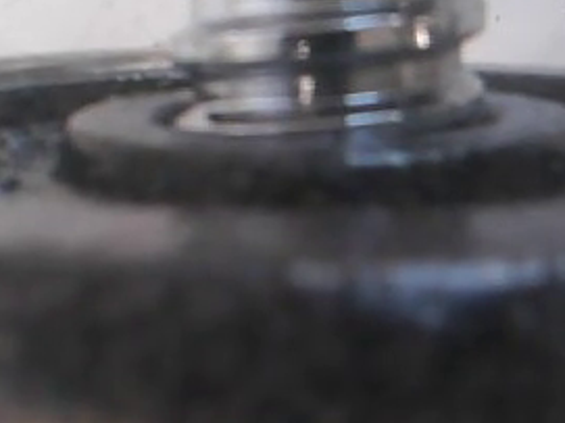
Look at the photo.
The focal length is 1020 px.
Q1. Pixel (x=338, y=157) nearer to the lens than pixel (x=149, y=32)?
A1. yes

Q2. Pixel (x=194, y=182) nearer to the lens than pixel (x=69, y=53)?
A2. yes

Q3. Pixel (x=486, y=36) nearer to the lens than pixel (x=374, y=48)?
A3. no

